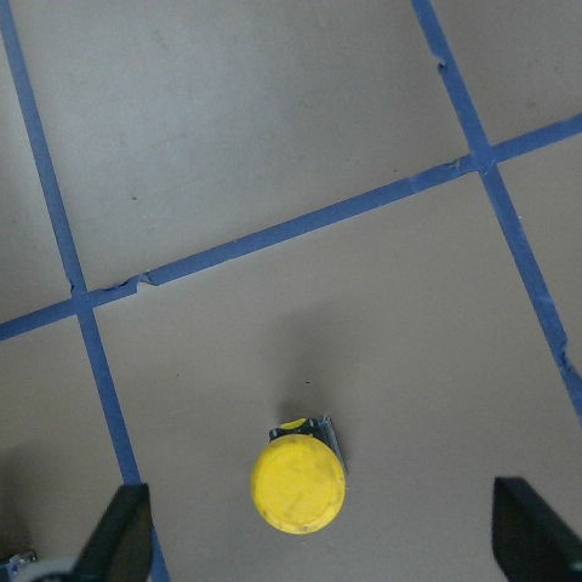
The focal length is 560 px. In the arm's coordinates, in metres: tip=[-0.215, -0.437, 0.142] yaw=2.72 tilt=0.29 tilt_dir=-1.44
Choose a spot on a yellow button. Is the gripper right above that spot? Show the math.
Yellow button: at (296, 481)
Spot straight below the gripper: (333, 462)
Gap right in the image ≈ -0.015 m
Gap up in the image ≈ -0.008 m
Image right, in the arm's axes = (cos(yaw), sin(yaw)) = (cos(2.72), sin(2.72)) = (-0.912, 0.409)
Image up, in the arm's axes = (-sin(yaw), cos(yaw)) = (-0.409, -0.912)
Move = gap right · image right + gap up · image up = -0.015 · (-0.912, 0.409) + (-0.008) · (-0.409, -0.912) = (0.017, 0.001) m
Target = tip + move = (-0.215, -0.437) + (0.017, 0.001) = (-0.198, -0.436) m
Length of the move = √(0.017² + 0.001²) = 0.017 m
Lined up (within 0.02 m)? 0.017 < 0.02, so yes
